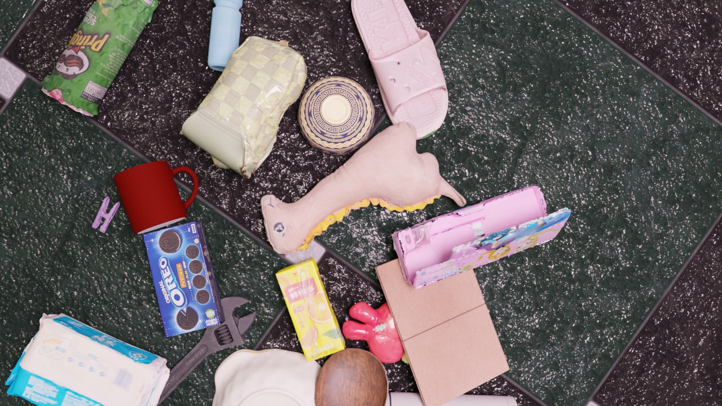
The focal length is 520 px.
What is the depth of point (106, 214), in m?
0.739
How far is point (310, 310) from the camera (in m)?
0.719
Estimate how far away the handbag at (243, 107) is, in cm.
70.0
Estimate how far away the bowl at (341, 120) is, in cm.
72.9
